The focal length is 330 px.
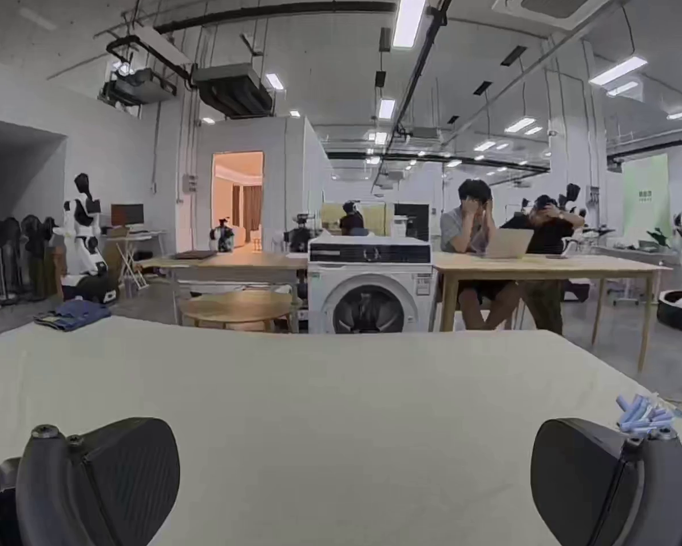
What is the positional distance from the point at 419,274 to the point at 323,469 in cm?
116.8

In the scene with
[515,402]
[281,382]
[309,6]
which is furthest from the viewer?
[309,6]

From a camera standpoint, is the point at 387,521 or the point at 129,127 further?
the point at 129,127

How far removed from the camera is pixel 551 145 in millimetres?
5610

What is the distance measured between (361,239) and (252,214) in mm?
5615

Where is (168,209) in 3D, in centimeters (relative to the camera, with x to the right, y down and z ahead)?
(-334.4, -120.9, 566.6)

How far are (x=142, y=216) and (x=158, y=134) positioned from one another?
1.740 metres

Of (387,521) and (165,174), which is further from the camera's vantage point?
(165,174)

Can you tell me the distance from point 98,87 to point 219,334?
245.99 inches

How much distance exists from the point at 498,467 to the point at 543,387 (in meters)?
0.332

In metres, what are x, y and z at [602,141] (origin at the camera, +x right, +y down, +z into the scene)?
(5.365, -2.678, 4.875)

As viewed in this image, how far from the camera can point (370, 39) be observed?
20.039 feet

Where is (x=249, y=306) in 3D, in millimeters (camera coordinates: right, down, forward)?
(-563, 207, 1953)

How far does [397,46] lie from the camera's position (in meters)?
3.776

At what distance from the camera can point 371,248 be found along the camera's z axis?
149.4cm

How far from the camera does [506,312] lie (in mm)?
2010

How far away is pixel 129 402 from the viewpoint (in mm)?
566

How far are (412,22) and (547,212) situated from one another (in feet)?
9.481

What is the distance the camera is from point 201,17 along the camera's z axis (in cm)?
324.0

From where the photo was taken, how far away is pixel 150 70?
4.240 meters

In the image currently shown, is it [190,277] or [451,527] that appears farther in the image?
[190,277]

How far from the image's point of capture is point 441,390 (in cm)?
69.2

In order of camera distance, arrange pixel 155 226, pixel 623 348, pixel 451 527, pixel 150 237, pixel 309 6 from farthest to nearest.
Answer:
pixel 155 226, pixel 150 237, pixel 309 6, pixel 623 348, pixel 451 527
